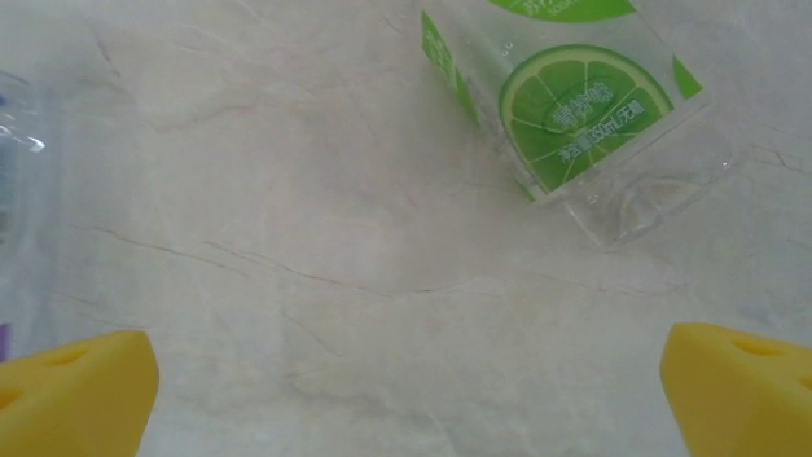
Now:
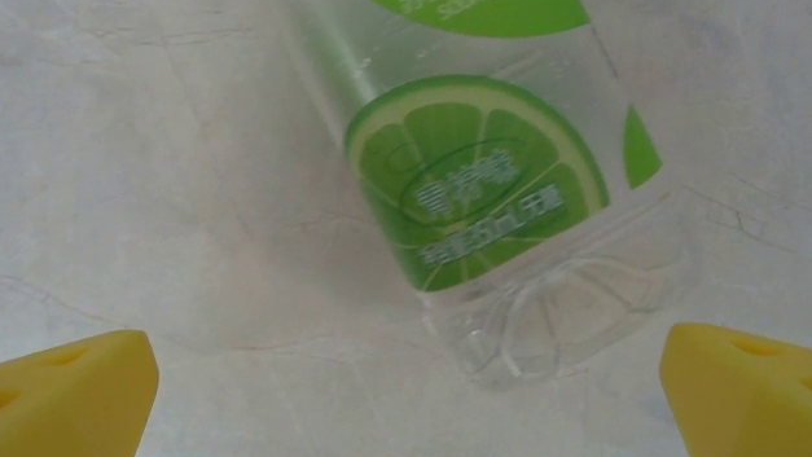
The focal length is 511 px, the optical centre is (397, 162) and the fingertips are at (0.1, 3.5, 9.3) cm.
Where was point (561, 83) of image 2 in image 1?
[627, 44]
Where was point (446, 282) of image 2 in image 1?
[579, 169]
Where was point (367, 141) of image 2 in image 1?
[516, 91]
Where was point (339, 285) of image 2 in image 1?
[484, 235]
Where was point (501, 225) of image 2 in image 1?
[608, 127]
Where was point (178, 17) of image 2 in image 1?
[351, 66]
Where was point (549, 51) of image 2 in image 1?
[616, 27]
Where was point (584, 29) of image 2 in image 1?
[634, 14]
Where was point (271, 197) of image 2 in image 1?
[427, 178]
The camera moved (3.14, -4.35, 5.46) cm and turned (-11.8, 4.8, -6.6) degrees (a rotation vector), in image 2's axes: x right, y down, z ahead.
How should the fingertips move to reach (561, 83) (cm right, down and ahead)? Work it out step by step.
In image 1: (627, 44)
Lens distortion: small
Corrected for the turn = (627, 44) rotated by (11.8, -4.8, 6.6) degrees = (609, -41)
Shift in y = -41 - 83 = -124 px
Pixels from centre = -41 - 162 = -203 px
Depth = (focal length * move down - pixels from centre * move ahead) / shift = (511 * (-4.35) - (-203) * 5.46) / (-124) = (-2222.85 - (-1108.38)) / (-124) = -1114.47 / (-124) = 9.0 cm
Right of the camera = (x - centre x) * depth / focal length = (561 - 397) * 9.0 / 511 = 2.9 cm
Down from the camera = (y - centre y) * depth / focal length = (83 - 162) * 9.0 / 511 = -1.4 cm
Offset = (right, down, depth) - fingertips = (2.9, -1.4, 9.0) - (0.1, 3.5, 9.3) = (2.8, -4.9, -0.3) cm
Between the fingers? no
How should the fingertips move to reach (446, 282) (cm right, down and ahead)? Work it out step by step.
In image 1: (579, 169)
Lens distortion: small
Corrected for the turn = (579, 169) rotated by (11.8, -4.8, 6.6) degrees = (538, 82)
Shift in y = 82 - 282 = -200 px
Pixels from centre = 82 - 162 = -80 px
Depth = (focal length * move down - pixels from centre * move ahead) / shift = (511 * (-4.35) - (-80) * 5.46) / (-200) = (-2222.85 - (-436.8)) / (-200) = -1786.05 / (-200) = 8.9 cm
Right of the camera = (x - centre x) * depth / focal length = (446 - 397) * 8.9 / 511 = 0.9 cm
Down from the camera = (y - centre y) * depth / focal length = (282 - 162) * 8.9 / 511 = 2.1 cm
Offset = (right, down, depth) - fingertips = (0.9, 2.1, 8.9) - (0.1, 3.5, 9.3) = (0.8, -1.4, -0.4) cm
Between the fingers? maybe
